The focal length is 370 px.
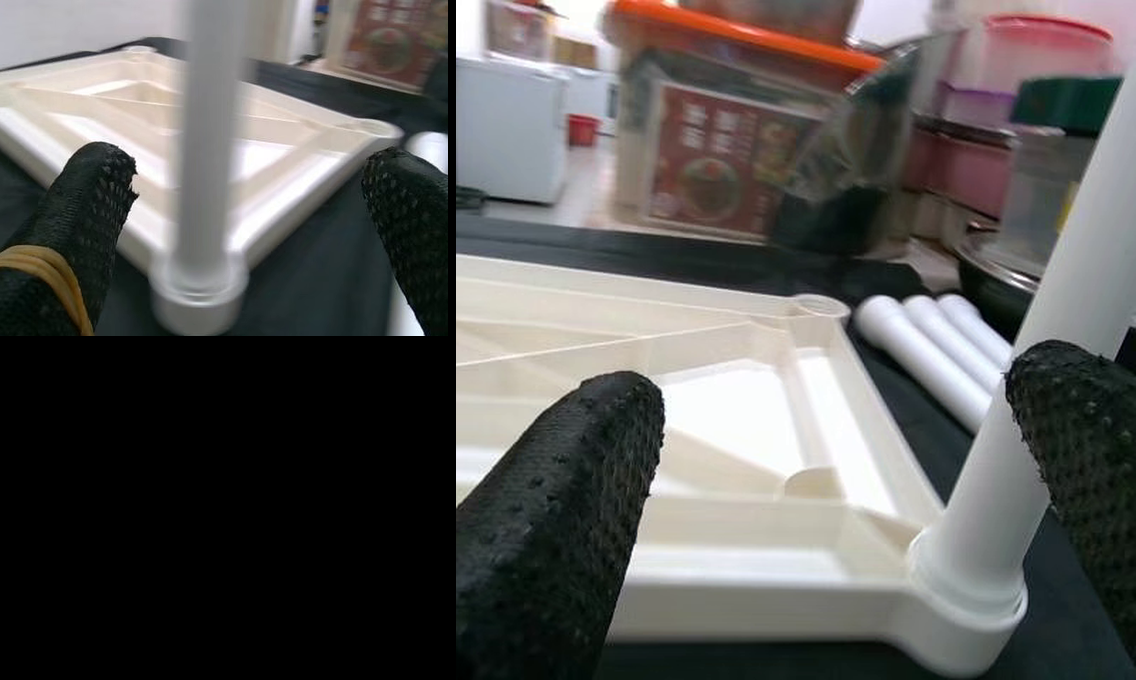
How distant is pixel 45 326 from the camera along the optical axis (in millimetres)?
57

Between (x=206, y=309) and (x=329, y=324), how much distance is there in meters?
0.093

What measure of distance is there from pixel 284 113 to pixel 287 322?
0.306 meters

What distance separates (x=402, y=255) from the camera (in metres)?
0.083

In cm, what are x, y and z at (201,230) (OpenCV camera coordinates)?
(-1.2, 3.2, 19.2)

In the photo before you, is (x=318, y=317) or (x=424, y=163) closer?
(x=424, y=163)

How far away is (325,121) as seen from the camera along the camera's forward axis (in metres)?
0.477

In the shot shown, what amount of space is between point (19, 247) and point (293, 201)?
27.1 centimetres

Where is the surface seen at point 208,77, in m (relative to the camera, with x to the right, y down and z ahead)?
(-0.006, -0.037, 0.149)

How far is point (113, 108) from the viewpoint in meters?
0.470

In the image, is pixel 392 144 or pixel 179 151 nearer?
pixel 179 151

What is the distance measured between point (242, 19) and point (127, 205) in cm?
9.2

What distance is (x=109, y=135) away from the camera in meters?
0.447

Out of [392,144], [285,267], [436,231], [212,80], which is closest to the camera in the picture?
[436,231]

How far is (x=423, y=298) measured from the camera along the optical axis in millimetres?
76

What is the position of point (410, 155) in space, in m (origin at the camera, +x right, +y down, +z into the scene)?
(0.046, -0.003, 0.092)

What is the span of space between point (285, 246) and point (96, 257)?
255 millimetres

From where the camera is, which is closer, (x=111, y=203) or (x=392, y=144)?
(x=111, y=203)

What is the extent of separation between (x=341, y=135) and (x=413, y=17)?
0.398m

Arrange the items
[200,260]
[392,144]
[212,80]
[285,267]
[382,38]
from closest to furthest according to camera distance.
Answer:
[212,80] < [200,260] < [285,267] < [392,144] < [382,38]

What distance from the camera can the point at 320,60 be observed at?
2.773 feet

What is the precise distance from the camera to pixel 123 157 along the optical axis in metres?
0.094

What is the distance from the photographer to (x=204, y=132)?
161mm
